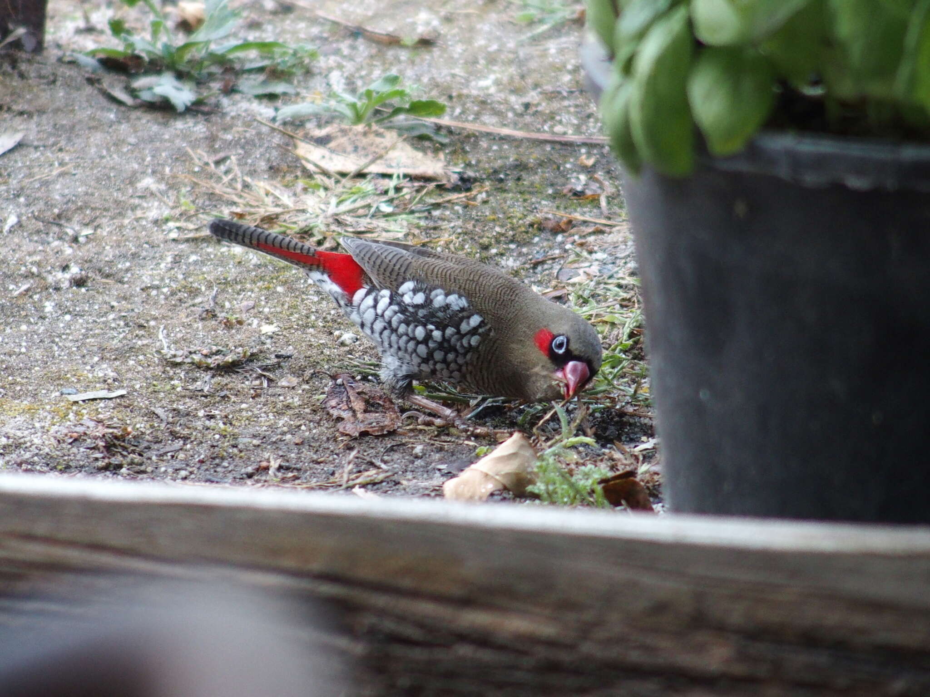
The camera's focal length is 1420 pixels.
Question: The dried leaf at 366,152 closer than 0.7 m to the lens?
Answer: yes

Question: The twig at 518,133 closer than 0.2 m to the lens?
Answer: no

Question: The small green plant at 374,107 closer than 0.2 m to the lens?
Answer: no

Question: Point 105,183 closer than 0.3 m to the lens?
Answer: no

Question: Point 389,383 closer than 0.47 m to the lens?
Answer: yes

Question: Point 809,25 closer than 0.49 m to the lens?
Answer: yes

